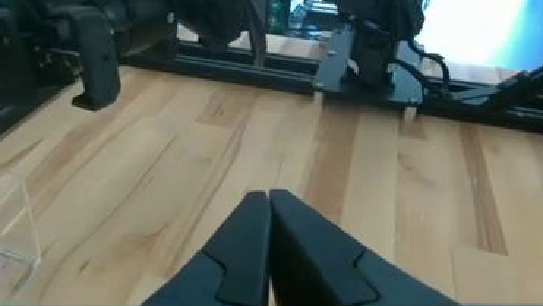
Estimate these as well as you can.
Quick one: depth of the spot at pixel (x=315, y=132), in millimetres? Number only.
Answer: 519
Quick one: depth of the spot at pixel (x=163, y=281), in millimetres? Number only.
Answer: 338
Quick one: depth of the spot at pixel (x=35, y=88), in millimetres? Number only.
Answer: 273
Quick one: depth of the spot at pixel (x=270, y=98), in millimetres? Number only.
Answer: 573
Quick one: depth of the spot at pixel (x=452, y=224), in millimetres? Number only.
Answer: 414
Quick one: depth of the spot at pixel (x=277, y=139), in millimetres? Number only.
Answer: 500
